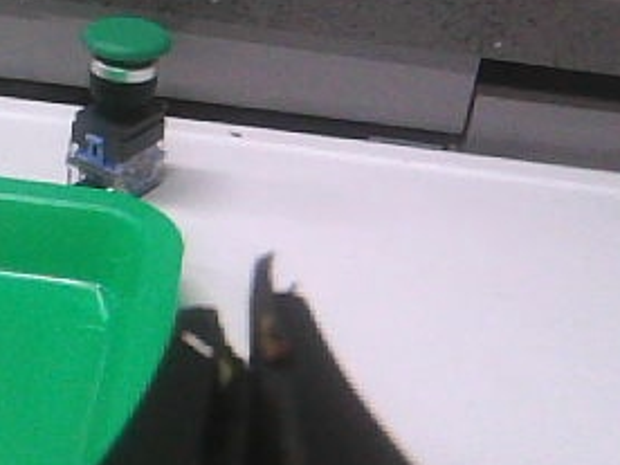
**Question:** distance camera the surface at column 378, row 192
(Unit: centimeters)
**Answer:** 52.7 cm.

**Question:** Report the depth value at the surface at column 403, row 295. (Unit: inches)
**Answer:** 18.2 in.

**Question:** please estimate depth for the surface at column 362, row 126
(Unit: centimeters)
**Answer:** 57.8 cm.

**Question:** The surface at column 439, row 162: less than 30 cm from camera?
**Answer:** No.

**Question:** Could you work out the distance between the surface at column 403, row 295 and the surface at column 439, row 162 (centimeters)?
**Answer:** 12.0 cm.

